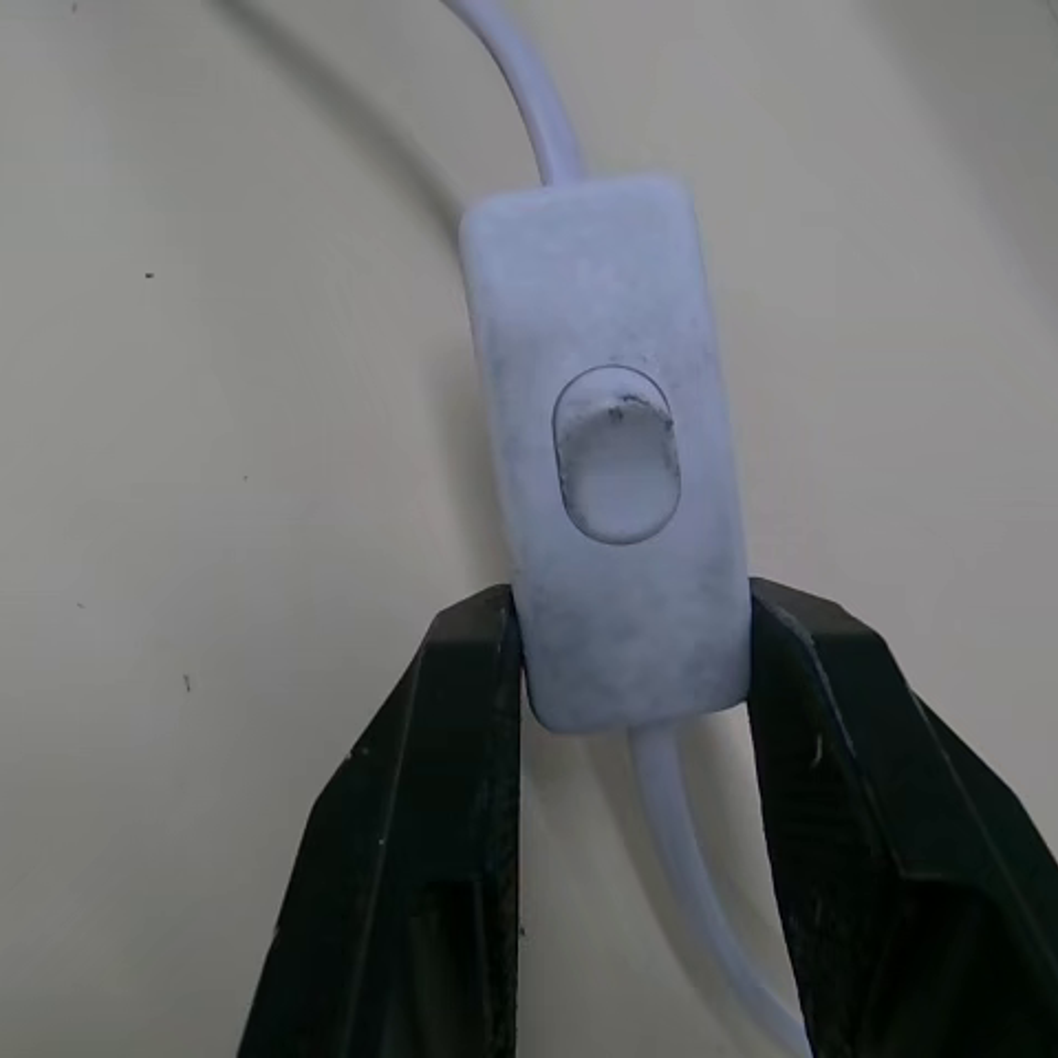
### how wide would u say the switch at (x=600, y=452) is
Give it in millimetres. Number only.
11

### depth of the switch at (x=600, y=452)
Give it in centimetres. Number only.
8.3

